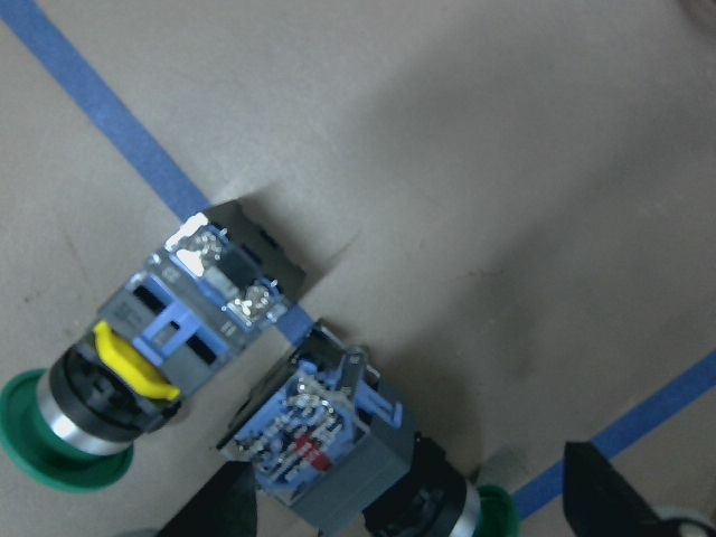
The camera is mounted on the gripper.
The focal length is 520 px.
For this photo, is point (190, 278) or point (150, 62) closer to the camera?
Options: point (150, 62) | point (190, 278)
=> point (190, 278)
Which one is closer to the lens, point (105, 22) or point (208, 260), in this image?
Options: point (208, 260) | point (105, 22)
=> point (208, 260)
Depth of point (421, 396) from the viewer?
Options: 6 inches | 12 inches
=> 6 inches
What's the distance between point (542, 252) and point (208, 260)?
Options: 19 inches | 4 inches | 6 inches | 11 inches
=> 4 inches
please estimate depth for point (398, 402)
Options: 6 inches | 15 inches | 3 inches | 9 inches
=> 6 inches
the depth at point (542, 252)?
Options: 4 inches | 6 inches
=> 6 inches
